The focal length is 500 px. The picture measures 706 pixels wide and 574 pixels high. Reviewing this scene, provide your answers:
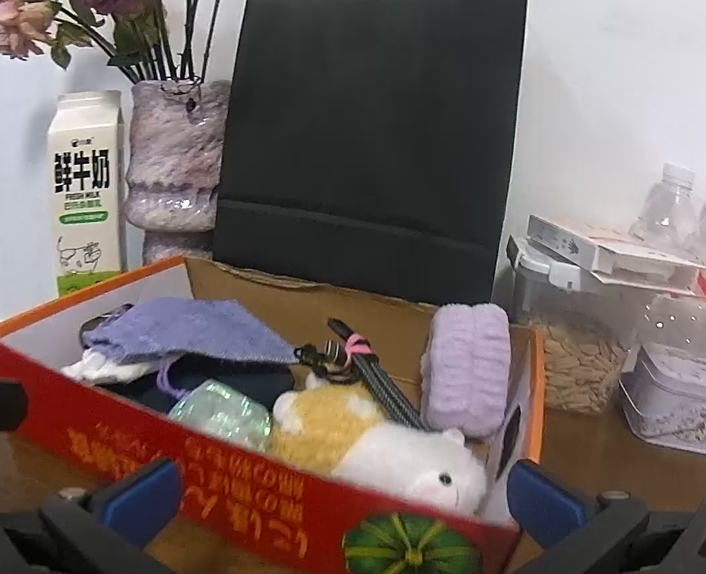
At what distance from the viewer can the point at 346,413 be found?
25.1 centimetres

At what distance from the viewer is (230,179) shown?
436 mm

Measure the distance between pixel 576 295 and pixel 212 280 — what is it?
0.315 m

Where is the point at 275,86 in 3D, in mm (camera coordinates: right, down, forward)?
(-65, -174, 404)

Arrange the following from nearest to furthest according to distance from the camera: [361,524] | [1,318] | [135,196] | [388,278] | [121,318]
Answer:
1. [361,524]
2. [121,318]
3. [388,278]
4. [135,196]
5. [1,318]

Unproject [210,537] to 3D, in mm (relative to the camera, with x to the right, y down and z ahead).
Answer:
(-72, 124, 221)

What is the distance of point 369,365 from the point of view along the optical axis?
0.957 ft

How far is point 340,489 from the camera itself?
0.179 m

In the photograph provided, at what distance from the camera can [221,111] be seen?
17.08 inches

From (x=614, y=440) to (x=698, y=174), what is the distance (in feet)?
0.905

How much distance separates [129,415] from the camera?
21.2 cm

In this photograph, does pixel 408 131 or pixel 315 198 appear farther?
pixel 315 198

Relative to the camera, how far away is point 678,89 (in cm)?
38.5

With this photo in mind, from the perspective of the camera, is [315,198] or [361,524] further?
[315,198]

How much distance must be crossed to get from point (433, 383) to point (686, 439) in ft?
0.759

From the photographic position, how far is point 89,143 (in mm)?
419

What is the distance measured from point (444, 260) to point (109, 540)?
34.2 cm

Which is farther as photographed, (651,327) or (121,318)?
(651,327)

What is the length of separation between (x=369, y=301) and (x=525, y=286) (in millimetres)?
124

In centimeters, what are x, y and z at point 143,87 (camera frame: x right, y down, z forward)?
(-19.2, -19.1, 41.3)

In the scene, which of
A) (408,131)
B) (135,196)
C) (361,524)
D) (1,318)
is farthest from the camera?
(1,318)

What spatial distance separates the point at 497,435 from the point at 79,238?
41.7cm

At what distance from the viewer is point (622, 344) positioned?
361 mm
